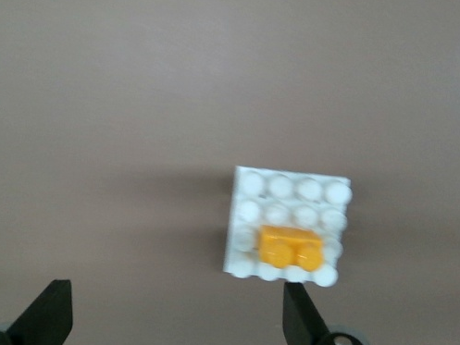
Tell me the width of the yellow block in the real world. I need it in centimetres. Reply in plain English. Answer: Edge to edge, the yellow block spans 4.1 cm.
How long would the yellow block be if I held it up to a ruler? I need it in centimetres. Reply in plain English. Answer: Judging from the image, the yellow block is about 6.4 cm long.
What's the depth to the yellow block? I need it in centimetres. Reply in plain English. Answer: The distance between the lens and the yellow block is 37.0 cm.
